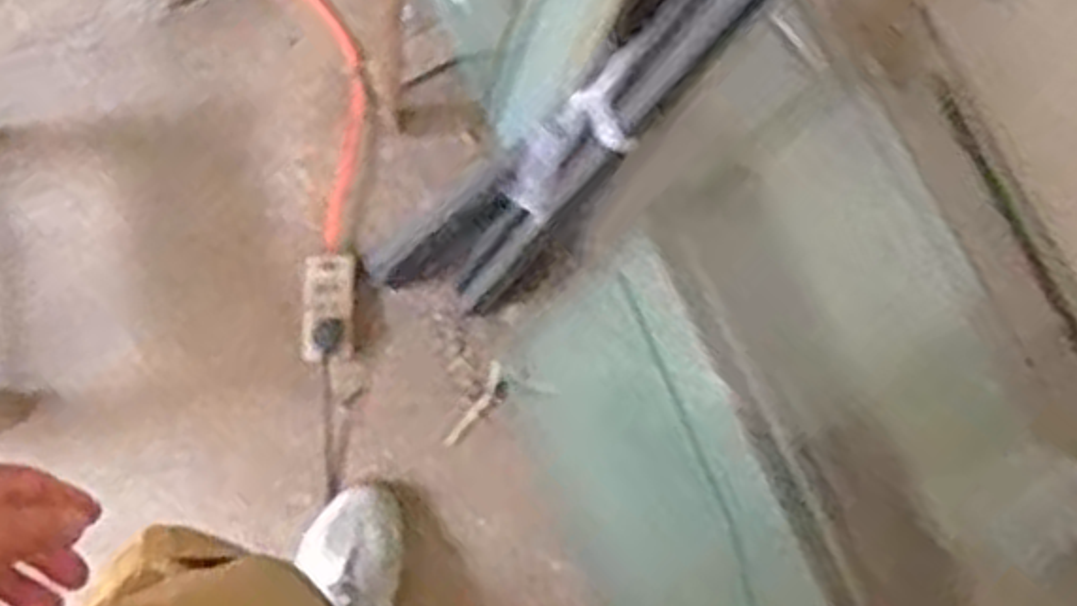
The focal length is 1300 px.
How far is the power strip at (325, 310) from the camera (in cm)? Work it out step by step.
Opposite edges: (324, 252), (320, 361)
Physical size ≈ 12.5 cm
Size in the image = √((324 - 320)² + (361 - 252)²) = 109 px
Distance from the camera = focal length × physical size / size in the image = 1300 × 12.5 / 109 = 149.1 cm
